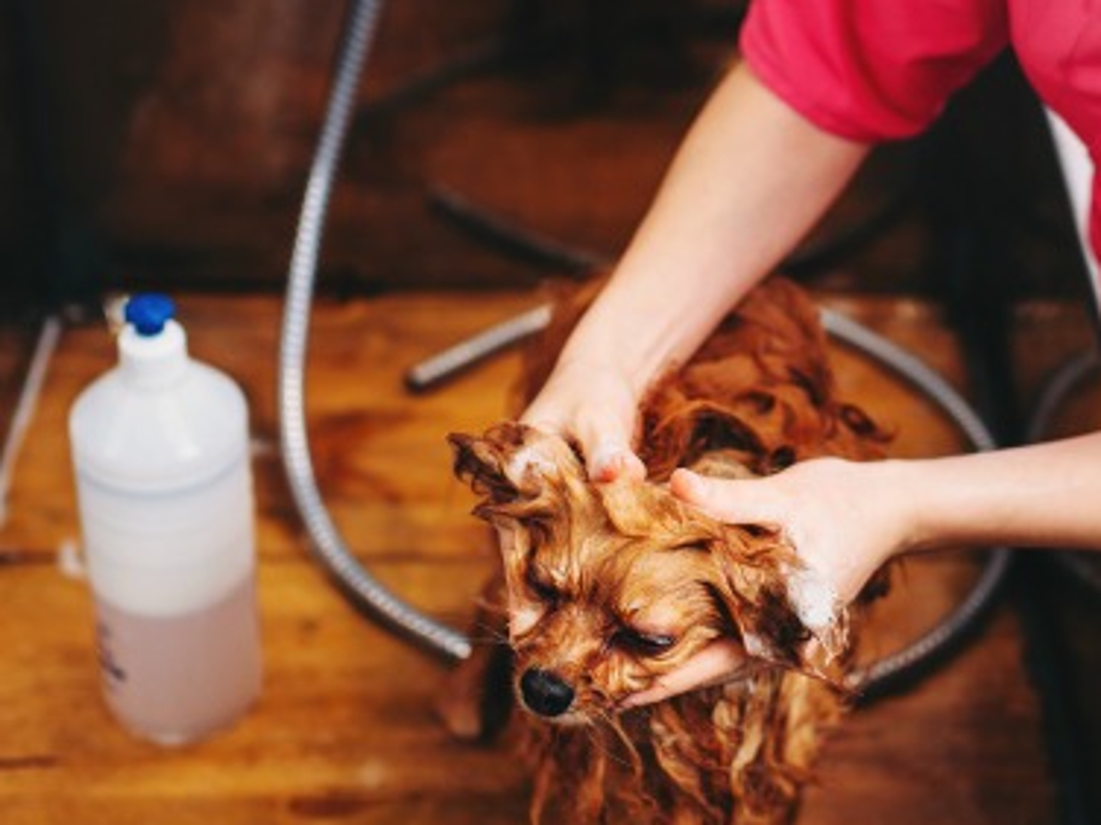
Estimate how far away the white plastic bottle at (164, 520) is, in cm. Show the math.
Edges: (153, 294), (175, 745)
True size ≈ 29.7 cm
Apparent size = √((175 - 153)² + (745 - 294)²) = 452 px
Focal length ≈ 2040 px
Depth = focal length · true size / apparent size = 2040 · 29.7 / 452 = 134.0 cm
